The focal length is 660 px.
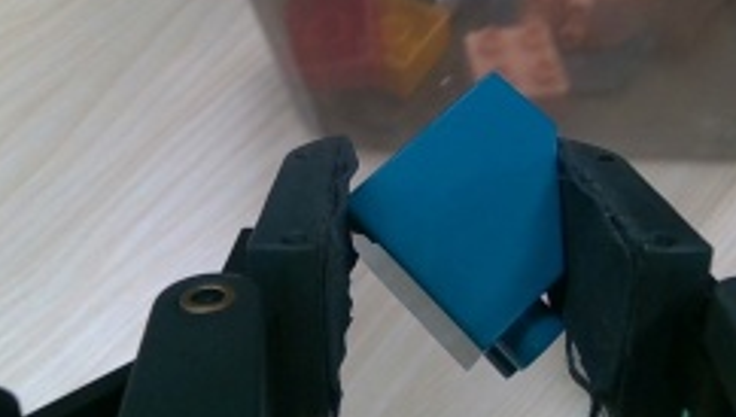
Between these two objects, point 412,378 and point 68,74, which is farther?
point 68,74

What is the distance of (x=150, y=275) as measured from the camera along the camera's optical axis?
0.772ft

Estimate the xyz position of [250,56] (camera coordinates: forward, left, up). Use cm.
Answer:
(27.6, 4.9, 6.4)

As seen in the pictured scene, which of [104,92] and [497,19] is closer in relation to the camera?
[497,19]

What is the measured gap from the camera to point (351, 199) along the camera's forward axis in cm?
10.6

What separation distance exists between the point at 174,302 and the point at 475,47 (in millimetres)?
133

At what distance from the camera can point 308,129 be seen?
0.815ft

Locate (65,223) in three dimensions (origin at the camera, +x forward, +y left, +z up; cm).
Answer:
(24.7, 11.1, -0.5)

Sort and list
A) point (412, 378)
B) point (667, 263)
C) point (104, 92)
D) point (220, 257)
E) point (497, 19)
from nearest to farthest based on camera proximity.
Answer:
point (667, 263), point (497, 19), point (412, 378), point (220, 257), point (104, 92)

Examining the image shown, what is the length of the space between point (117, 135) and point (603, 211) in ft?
0.730

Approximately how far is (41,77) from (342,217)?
0.764 ft

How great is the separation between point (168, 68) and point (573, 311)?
22.6 centimetres

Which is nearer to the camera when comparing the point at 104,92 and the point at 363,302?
the point at 363,302

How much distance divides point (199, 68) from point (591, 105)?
0.159 m

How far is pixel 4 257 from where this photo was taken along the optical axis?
0.794 ft

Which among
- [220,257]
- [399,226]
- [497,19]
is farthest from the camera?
[220,257]

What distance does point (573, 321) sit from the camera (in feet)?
0.311

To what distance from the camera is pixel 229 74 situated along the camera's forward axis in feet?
0.894

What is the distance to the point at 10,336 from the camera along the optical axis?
0.229m

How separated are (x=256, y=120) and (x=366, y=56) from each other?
0.084 m

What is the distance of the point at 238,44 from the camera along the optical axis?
280mm

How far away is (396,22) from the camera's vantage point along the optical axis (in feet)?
0.572

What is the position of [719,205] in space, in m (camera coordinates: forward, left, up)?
(0.234, -0.127, 0.001)
